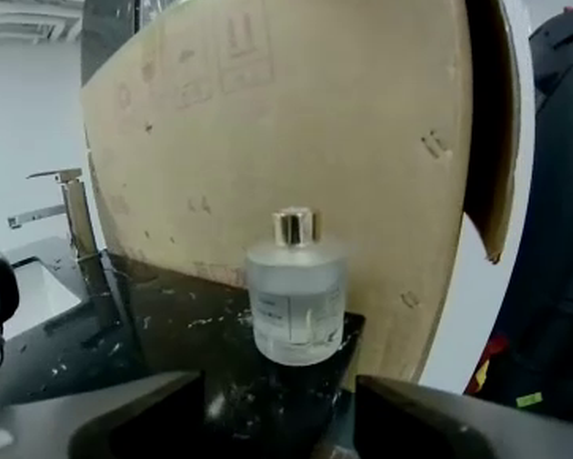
Prompt: How far is the bottle seen at [295, 290] from me, looking through this camera?
[1] 23 inches [2] 5 inches [3] 50 inches [4] 11 inches
Response: 2

Prompt: How far is the point at [244, 407] from me, looking through this camera?
[1] 1 inch [2] 2 inches [3] 4 inches
Response: 3

Prompt: How far is the tall cardboard box seen at [292, 100] from me, looking through this camera?
[1] 7 inches [2] 15 inches
Response: 1

Prompt: How far is the tap seen at [75, 209] from me, looking through this camera?
[1] 14 inches [2] 5 inches [3] 9 inches
Response: 1

Prompt: How far is the black sink counter seen at [182, 337] from me, looking through this camera?
[1] 3 inches [2] 7 inches [3] 31 inches [4] 15 inches
Response: 2

Prompt: How far is the point at [366, 241] from me, looking through this camera?
[1] 4 inches [2] 8 inches
Response: 2

